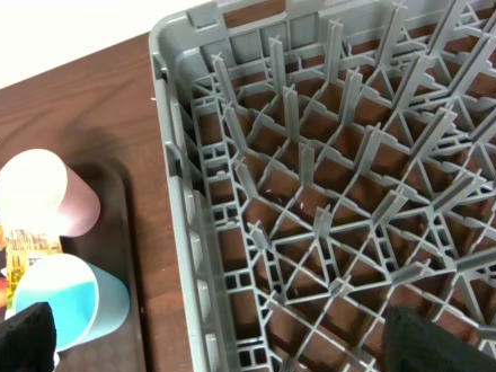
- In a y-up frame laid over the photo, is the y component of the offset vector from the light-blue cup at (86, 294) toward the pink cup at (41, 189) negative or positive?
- positive
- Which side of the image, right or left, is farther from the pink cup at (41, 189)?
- right
